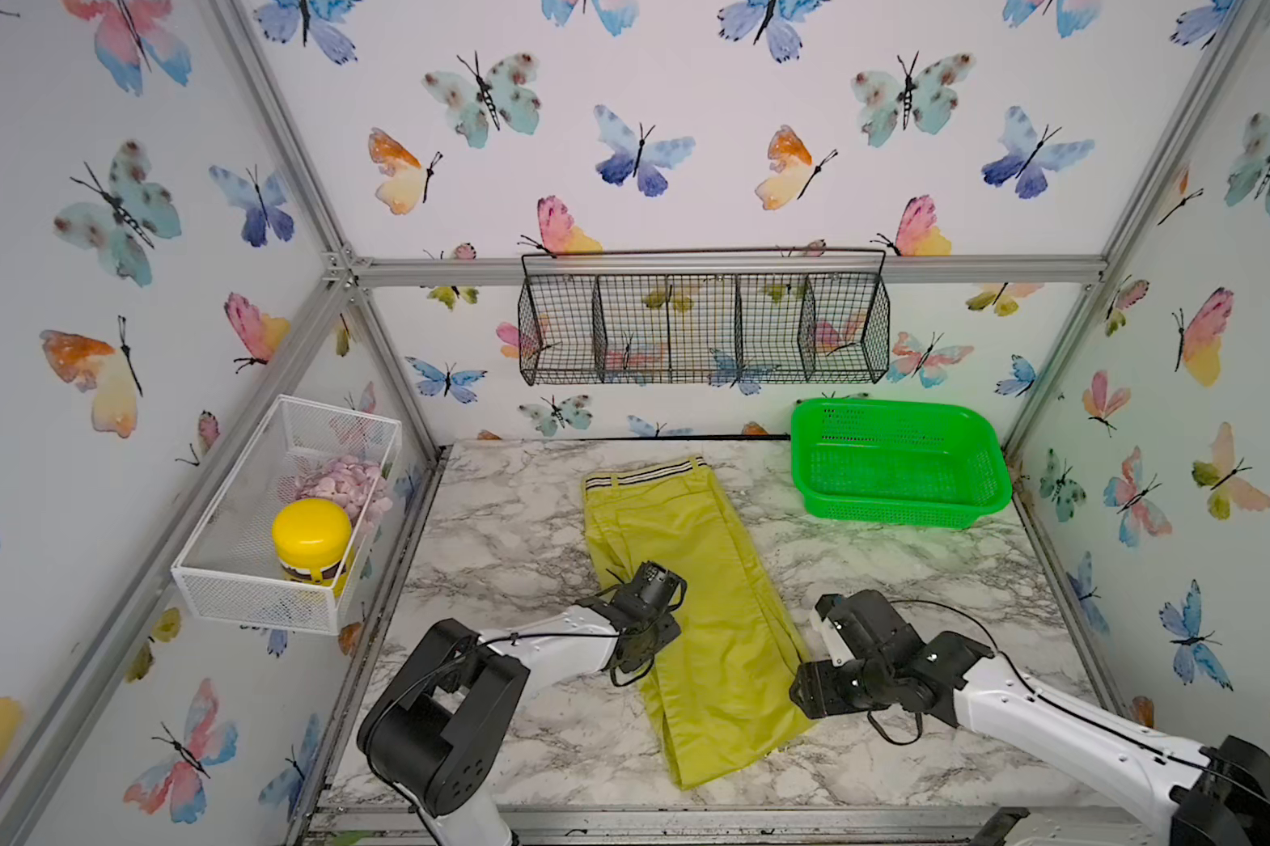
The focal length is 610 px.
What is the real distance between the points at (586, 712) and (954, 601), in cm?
62.3
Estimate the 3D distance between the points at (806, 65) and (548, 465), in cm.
78.1
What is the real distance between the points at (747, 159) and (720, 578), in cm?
63.4
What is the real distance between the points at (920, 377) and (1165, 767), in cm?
84.7
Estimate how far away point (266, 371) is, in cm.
78.2
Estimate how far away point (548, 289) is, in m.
0.954
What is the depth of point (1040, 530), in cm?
116.7
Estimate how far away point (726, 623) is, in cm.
98.1
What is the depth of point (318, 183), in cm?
85.7
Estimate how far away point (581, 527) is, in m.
1.107
